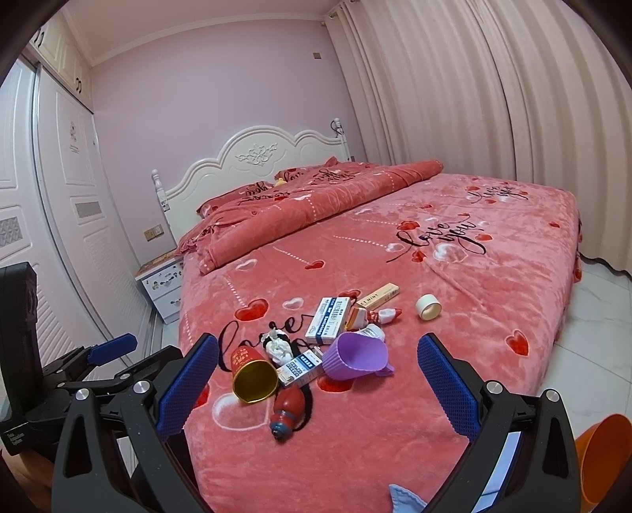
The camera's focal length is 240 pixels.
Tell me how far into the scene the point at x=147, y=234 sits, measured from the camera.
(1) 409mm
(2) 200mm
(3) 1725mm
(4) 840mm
(3) 1725mm
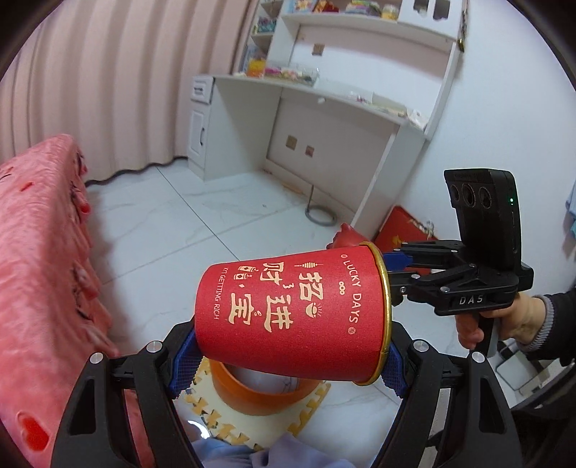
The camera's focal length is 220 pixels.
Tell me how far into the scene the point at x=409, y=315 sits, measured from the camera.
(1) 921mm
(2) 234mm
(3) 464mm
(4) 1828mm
(1) 921mm
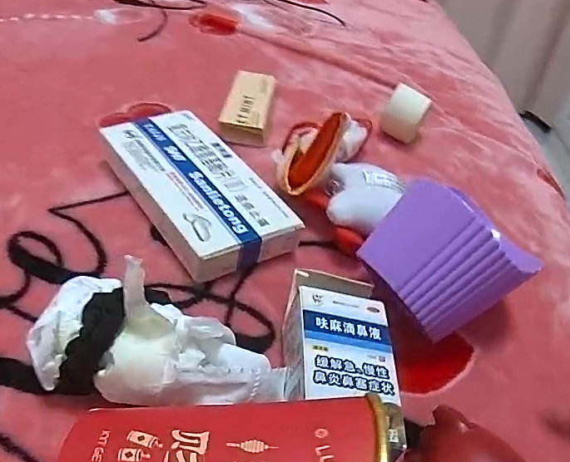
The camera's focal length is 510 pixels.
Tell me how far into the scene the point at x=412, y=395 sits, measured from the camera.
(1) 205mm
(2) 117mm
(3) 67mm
(1) 205mm
